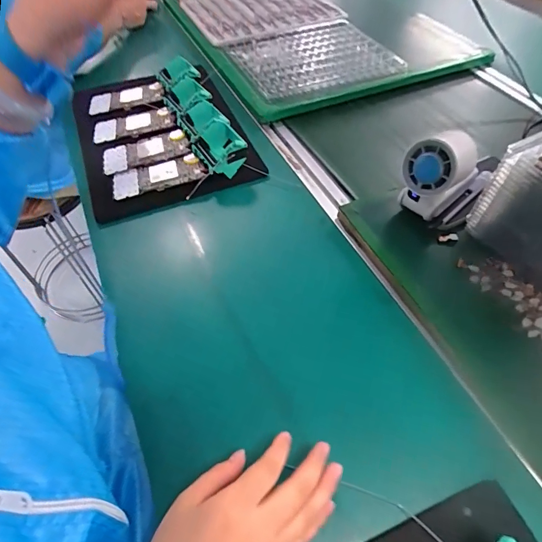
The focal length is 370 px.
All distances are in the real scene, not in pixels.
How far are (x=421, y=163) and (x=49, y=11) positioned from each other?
358mm

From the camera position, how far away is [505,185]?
398mm

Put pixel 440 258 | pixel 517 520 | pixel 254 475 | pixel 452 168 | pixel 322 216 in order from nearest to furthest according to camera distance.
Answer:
pixel 254 475, pixel 517 520, pixel 452 168, pixel 440 258, pixel 322 216

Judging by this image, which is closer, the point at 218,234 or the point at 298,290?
the point at 298,290

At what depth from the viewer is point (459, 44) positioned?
0.96 meters

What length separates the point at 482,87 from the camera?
76.2 centimetres

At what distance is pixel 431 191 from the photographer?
1.362 ft

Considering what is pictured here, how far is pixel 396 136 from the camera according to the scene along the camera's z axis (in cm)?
65.4

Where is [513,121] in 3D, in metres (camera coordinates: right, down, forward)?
(0.433, -0.266, 0.671)

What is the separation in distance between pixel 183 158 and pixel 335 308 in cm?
31.5

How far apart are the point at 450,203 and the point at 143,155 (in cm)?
44.4

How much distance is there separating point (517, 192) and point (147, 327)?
0.43 metres

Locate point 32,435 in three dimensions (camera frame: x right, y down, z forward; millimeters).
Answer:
(-142, 98, 212)

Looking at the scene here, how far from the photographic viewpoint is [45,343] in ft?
0.88

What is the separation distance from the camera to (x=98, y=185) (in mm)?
537

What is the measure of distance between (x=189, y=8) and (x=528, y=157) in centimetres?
85.7

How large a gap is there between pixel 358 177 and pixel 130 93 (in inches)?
18.20

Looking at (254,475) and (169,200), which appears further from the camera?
(169,200)

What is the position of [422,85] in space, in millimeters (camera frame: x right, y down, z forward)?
(302, -368, 748)

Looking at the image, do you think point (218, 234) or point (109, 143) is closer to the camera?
point (218, 234)

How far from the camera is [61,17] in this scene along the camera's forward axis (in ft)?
0.88

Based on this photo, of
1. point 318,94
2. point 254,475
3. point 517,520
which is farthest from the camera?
point 318,94

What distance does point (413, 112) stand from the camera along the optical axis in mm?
691
